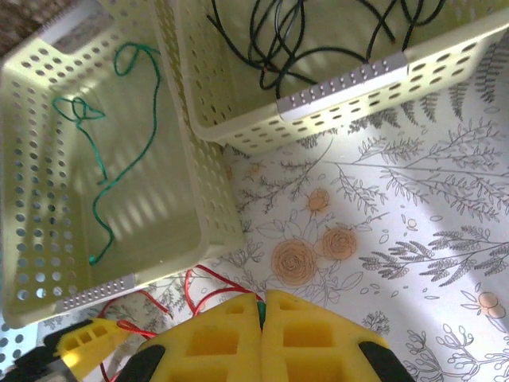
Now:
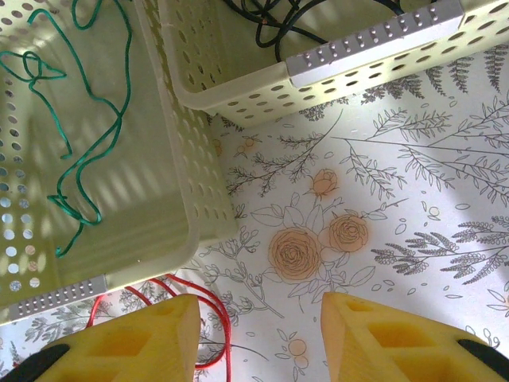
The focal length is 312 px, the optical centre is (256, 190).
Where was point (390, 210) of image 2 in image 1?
[375, 223]
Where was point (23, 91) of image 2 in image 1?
[70, 129]
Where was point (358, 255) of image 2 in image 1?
[348, 262]
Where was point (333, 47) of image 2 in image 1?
[312, 91]
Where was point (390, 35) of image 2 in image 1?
[354, 81]
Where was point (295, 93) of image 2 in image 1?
[289, 126]
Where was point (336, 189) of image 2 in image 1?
[328, 205]
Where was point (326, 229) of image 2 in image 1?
[320, 240]
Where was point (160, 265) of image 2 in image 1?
[178, 264]
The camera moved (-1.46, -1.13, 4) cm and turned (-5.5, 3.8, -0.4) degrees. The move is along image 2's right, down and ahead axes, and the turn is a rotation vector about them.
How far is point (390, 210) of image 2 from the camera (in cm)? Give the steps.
Same point in image 1: (375, 223)
Lens distortion: small
With the camera's turn undone = (375, 223) rotated by (5.5, -3.8, 0.4) degrees = (351, 193)
Shift in x = 351 − 390 = -39 px
Pixels from centre = 351 − 256 = 95 px
Depth = (focal length × move right − pixels from centre × move ahead) ÷ shift = (312 × (-1.46) − 95 × 4) ÷ (-39) = (-455.52 − 380) ÷ (-39) = -835.52 ÷ (-39) = 21.4 cm
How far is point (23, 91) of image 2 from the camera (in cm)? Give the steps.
Same point in image 1: (70, 129)
Lens distortion: small
With the camera's turn undone = (70, 129) rotated by (5.5, -3.8, 0.4) degrees = (36, 92)
Shift in x = 36 − 23 = 13 px
Pixels from centre = 36 − 256 = -220 px
Depth = (focal length × move right − pixels from centre × move ahead) ÷ shift = (312 × (-1.46) − (-220) × 4) ÷ 13 = (-455.52 − (-880)) ÷ 13 = 424.48 ÷ 13 = 32.7 cm
